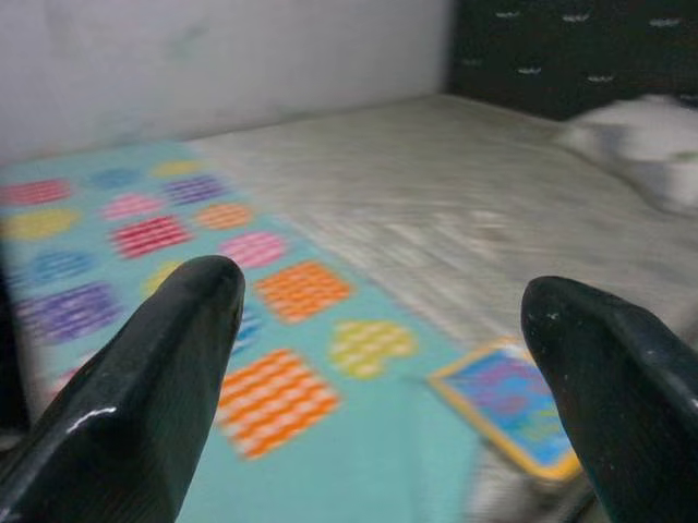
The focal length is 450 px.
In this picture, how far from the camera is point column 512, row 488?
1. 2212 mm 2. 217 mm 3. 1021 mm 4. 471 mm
4.

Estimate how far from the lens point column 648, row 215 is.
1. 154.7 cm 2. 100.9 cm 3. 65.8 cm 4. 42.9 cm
2.

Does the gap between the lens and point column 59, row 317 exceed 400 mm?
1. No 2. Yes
2.

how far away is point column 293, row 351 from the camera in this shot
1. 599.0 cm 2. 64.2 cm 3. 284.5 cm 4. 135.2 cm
2.

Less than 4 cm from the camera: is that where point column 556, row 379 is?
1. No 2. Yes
1.

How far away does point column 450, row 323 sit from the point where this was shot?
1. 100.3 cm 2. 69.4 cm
2.

